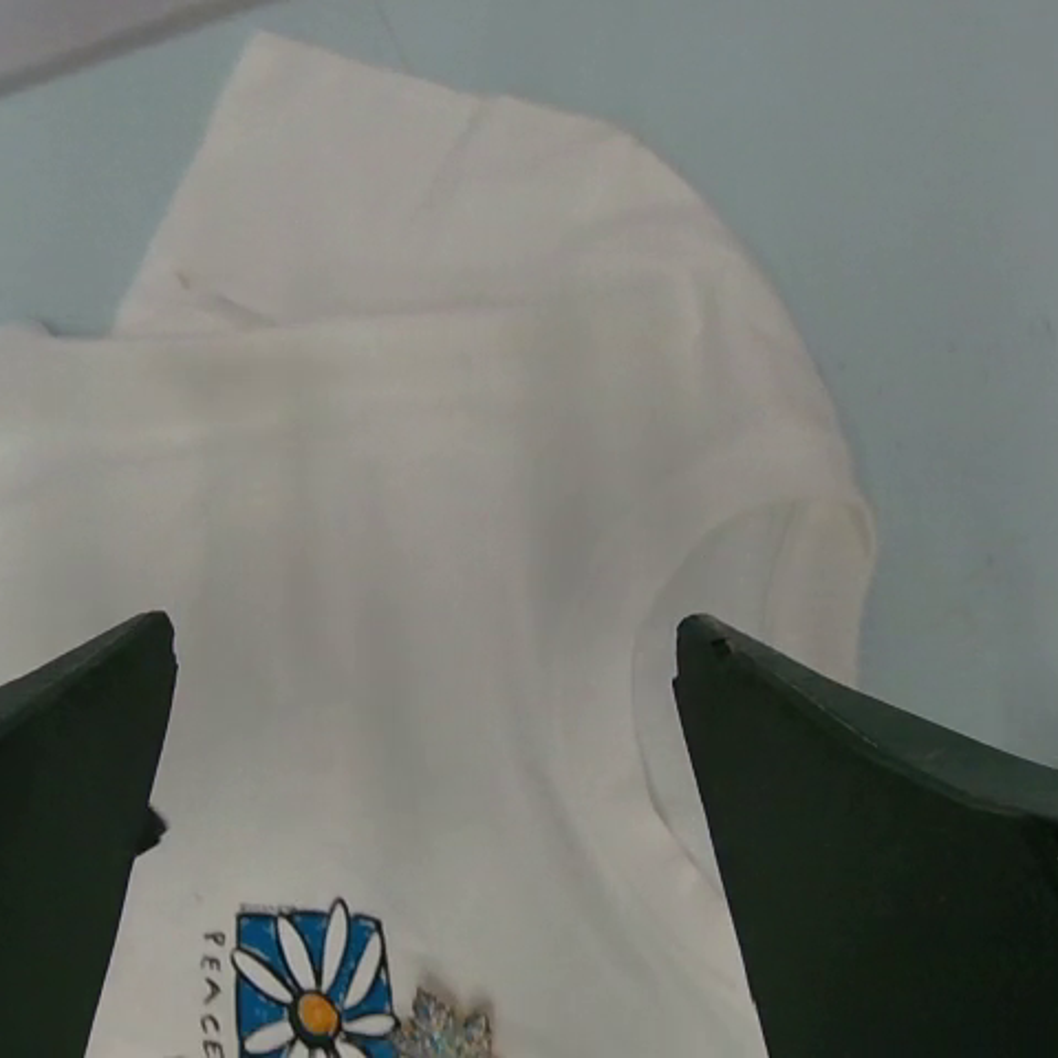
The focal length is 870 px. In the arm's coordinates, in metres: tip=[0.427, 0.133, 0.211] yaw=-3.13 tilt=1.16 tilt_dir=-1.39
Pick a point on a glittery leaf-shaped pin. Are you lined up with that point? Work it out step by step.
Glittery leaf-shaped pin: pixel (441, 1023)
Where the gripper would land if lowered vertically: (606, 689)
Offset right in the image: about -0.067 m
Offset up in the image: about -0.118 m
Image right, in the arm's axes = (cos(yaw), sin(yaw)) = (cos(-3.13), sin(-3.13)) = (-1.000, -0.012)
Image up, in the arm's axes = (-sin(yaw), cos(yaw)) = (0.012, -1.000)
Move = offset right * image right + offset up * image up = -0.067 * (-1.000, -0.012) + (-0.118) * (0.012, -1.000) = (0.066, 0.119) m
New position = tip + move = (0.427, 0.133) + (0.066, 0.119) = (0.493, 0.252) m
Distance to move = sqrt(0.066^2 + 0.119^2) = 0.136 m
Lined up (within 0.02 m)? 0.136 >= 0.02, so no
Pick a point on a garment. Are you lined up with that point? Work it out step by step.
Garment: pixel (426, 505)
Where the gripper would land if lowered vertically: (606, 689)
Offset right in the image: about -0.065 m
Offset up in the image: about 0.073 m
Image right, in the arm's axes = (cos(yaw), sin(yaw)) = (cos(-3.13), sin(-3.13)) = (-1.000, -0.012)
Image up, in the arm's axes = (-sin(yaw), cos(yaw)) = (0.012, -1.000)
Move = offset right * image right + offset up * image up = -0.065 * (-1.000, -0.012) + 0.073 * (0.012, -1.000) = (0.066, -0.072) m
New position = tip + move = (0.427, 0.133) + (0.066, -0.072) = (0.493, 0.061) m
Distance to move = sqrt(0.066^2 + (-0.072)^2) = 0.098 m
Lined up (within 0.02 m)? 0.098 >= 0.02, so no
